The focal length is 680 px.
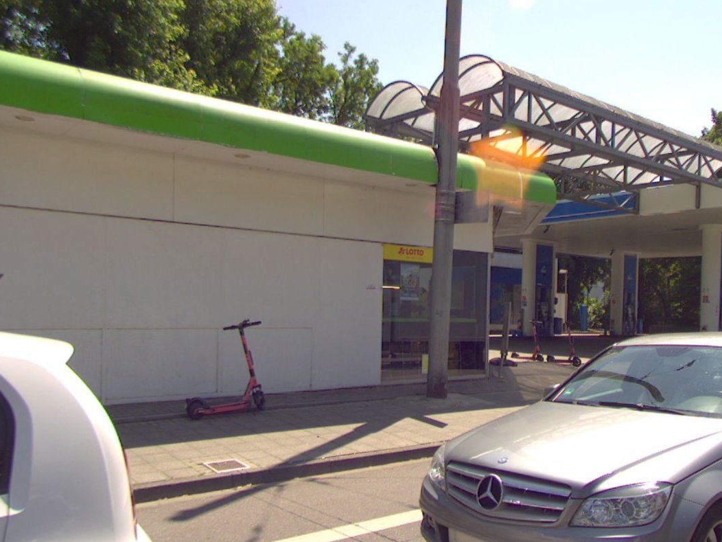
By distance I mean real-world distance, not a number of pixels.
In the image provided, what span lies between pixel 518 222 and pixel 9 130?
10886mm

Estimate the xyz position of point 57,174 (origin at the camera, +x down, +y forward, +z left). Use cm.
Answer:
(-114, 877, 374)

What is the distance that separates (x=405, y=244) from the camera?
39.8ft

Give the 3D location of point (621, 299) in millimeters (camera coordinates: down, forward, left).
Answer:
(1520, 36715, -14364)

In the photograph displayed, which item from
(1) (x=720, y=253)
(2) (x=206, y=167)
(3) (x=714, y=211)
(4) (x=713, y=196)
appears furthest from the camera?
(1) (x=720, y=253)

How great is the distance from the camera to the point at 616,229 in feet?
93.9

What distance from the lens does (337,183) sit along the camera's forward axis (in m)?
11.2

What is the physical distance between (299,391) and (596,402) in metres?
6.94

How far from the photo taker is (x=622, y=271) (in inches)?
1448

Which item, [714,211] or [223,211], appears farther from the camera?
[714,211]

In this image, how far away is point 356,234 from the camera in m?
11.4

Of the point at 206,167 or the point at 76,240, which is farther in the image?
the point at 206,167

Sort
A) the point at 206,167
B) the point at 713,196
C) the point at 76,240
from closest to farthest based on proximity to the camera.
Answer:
the point at 76,240, the point at 206,167, the point at 713,196

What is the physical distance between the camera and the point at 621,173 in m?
22.4

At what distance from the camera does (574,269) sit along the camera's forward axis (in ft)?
164

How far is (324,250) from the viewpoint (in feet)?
36.4

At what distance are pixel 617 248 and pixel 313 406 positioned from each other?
31.1 m

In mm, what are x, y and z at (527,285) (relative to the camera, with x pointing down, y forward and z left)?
(666, 32300, -8019)

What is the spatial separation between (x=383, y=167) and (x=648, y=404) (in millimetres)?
6187

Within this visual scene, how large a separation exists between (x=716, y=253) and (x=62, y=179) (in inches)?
931

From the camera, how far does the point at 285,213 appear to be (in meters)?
10.7

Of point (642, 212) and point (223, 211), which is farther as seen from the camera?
point (642, 212)

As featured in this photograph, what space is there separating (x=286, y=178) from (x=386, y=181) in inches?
68.3
